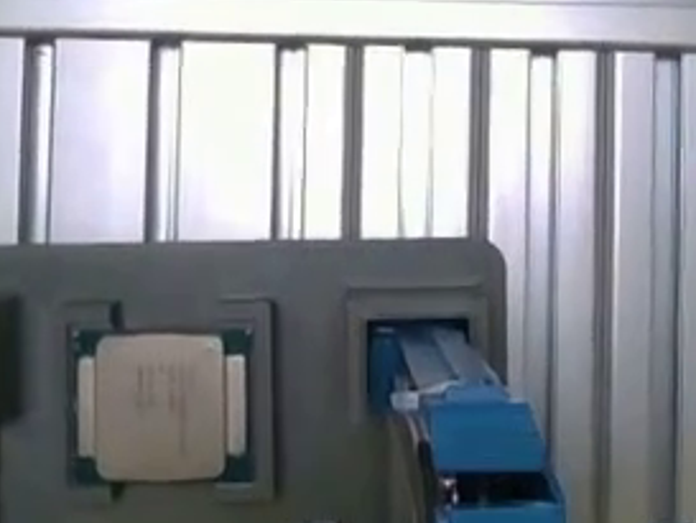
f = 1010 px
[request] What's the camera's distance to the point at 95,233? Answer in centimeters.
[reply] 31.6 centimeters
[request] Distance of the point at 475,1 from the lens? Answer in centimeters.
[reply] 31.0 centimeters
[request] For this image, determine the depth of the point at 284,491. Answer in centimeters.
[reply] 30.9 centimeters
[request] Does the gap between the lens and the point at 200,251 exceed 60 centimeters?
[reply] No
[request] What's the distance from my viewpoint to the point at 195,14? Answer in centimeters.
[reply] 31.2 centimeters
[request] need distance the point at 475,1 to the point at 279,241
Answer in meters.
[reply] 0.097 meters
